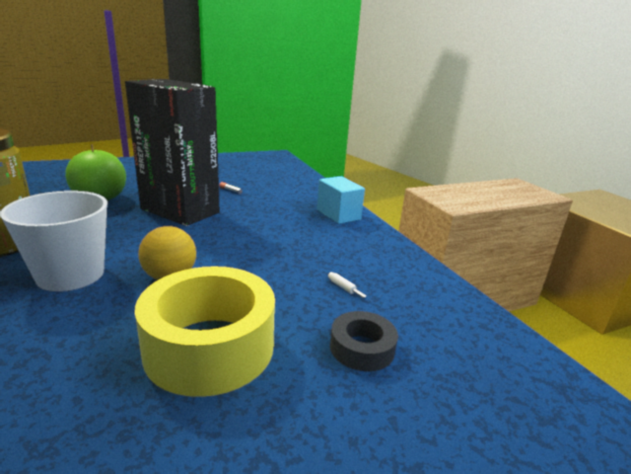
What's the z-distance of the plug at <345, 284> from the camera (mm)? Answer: 448 millimetres
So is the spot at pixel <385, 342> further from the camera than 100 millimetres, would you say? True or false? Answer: true
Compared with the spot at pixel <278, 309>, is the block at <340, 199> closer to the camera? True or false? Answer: false
